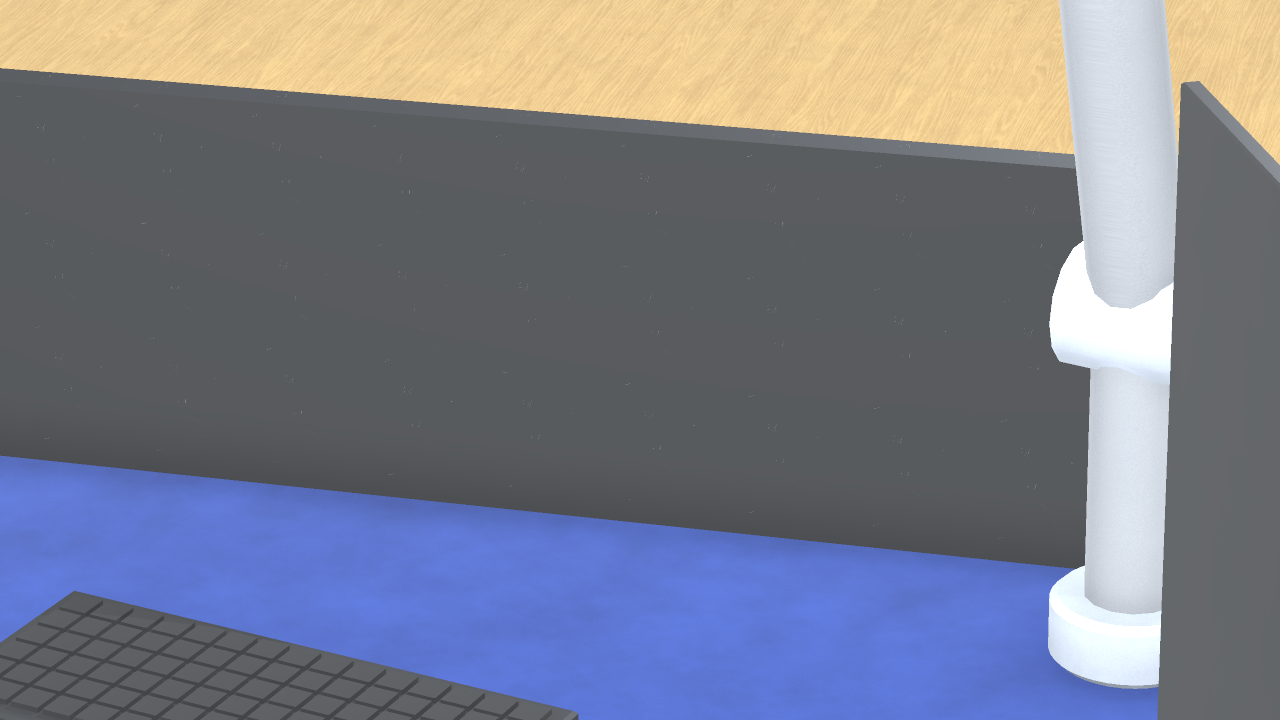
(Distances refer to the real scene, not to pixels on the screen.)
What is the Euclidean distance between the point at (665, 499) and the point at (652, 198)? Tell me briefly. About 0.17 m, straight-line.
what is distance of the point at (24, 37) to the camera
Tell me briefly. Close to 5.31 m.
Find the distance between the point at (652, 198) and the camera. Tell me briefly. Somewhere near 2.19 m.
Of the point at (1173, 138) and the point at (1206, 441), which lies nearer to the camera? Answer in a sentence. The point at (1206, 441) is in front.
How far does the point at (1256, 299) lie from the point of view of this shot? Tell me briefly. 1.56 m.
Camera-to-point at (665, 499) range? Tell me briefly. 2.26 m, roughly.
